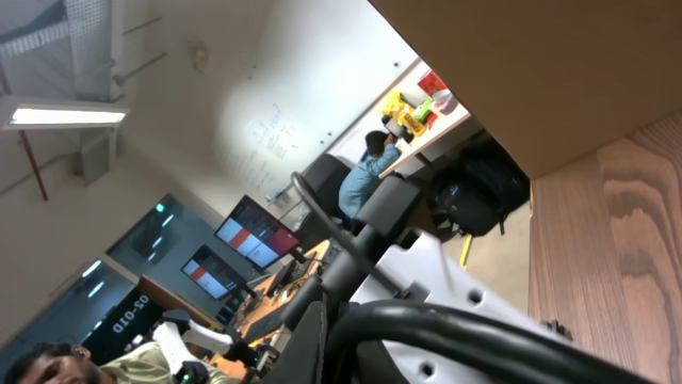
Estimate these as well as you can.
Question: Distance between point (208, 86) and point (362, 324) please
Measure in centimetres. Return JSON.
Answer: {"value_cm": 323.4}

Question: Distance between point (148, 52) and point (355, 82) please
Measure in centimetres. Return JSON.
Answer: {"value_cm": 180.2}

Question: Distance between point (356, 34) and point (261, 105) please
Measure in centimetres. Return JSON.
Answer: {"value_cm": 102.6}

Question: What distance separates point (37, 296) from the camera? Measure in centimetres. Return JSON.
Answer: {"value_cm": 327.2}

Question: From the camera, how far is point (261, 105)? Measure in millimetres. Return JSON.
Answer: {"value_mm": 2928}

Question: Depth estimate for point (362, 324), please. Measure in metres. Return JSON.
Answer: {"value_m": 0.065}

